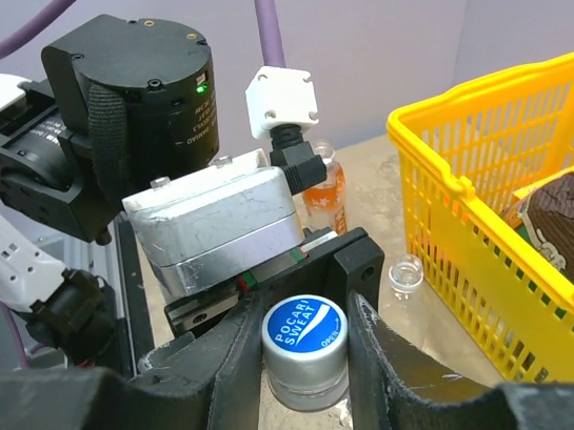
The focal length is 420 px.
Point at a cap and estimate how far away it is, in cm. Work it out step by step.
Position in the image: (304, 332)
Endpoints: (304, 295), (304, 410)
Size in pixels = 410 - 295 = 115 px
Actual size ≈ 3.6 cm
Depth = focal length * actual size / size in pixels = 420 * 3.6 / 115 = 13.1 cm
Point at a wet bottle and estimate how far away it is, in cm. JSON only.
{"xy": [309, 362], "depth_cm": 11.8}
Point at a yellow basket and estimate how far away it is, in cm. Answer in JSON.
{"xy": [506, 129], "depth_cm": 55.2}
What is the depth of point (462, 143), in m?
0.54
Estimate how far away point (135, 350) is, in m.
0.58
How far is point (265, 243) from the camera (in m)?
0.12
